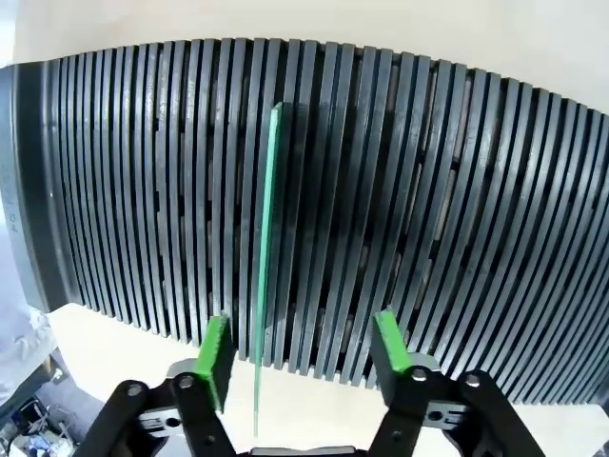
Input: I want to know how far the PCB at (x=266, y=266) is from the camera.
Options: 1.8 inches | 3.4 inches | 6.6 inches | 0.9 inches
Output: 6.6 inches
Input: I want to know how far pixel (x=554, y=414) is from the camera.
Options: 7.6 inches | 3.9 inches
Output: 7.6 inches
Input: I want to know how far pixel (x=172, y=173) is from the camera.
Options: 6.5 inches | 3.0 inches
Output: 6.5 inches
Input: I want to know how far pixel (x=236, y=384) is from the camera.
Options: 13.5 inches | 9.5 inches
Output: 9.5 inches
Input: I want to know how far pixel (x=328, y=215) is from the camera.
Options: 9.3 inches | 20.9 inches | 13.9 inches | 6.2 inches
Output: 6.2 inches
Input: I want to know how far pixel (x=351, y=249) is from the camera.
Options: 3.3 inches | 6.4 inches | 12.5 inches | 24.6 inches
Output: 6.4 inches
